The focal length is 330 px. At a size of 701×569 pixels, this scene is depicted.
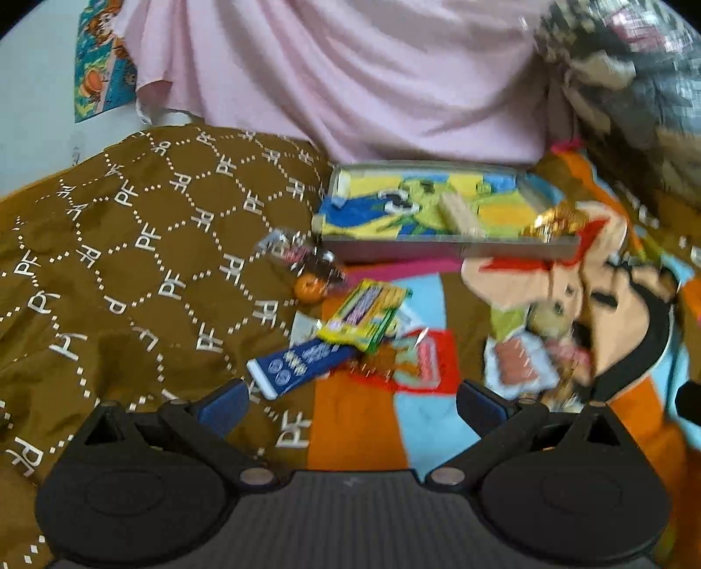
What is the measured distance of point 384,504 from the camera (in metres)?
0.052

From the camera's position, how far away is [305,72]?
47.7 centimetres

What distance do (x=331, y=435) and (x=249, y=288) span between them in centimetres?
20.0

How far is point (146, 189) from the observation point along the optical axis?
12.70 inches

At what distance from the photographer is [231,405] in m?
0.117

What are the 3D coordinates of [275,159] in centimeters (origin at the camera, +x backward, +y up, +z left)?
(-43.9, 21.5, 11.4)

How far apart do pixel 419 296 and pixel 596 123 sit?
21.75 inches

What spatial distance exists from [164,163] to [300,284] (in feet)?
0.835

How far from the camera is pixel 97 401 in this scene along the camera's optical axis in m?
0.157

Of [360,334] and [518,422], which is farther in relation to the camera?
[360,334]

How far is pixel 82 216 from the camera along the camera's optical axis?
0.249 meters

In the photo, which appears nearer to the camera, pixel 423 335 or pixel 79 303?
pixel 79 303

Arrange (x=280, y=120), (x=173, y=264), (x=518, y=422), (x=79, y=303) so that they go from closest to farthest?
1. (x=518, y=422)
2. (x=79, y=303)
3. (x=173, y=264)
4. (x=280, y=120)

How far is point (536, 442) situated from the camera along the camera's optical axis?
0.078 m

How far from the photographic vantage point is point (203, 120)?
49.5cm

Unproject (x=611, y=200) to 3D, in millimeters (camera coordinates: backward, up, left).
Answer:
(-412, 181, -455)

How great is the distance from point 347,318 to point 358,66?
1.625ft

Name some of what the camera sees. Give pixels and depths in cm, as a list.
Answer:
- brown cover (132,245): 28.7 cm
- tray (517,251): 37.1 cm
- blue packet (298,361): 27.3 cm
- yellow-green packet (366,313): 30.5 cm
